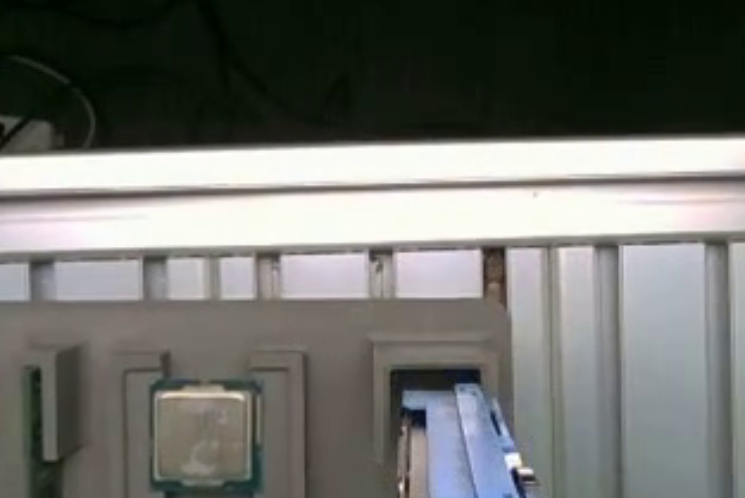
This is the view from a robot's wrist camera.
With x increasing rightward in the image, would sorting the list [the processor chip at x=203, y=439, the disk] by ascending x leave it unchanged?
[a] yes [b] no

[a]

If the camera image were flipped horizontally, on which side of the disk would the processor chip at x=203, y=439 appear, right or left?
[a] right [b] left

[a]

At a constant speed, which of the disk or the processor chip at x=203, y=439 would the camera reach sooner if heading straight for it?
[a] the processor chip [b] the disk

[b]

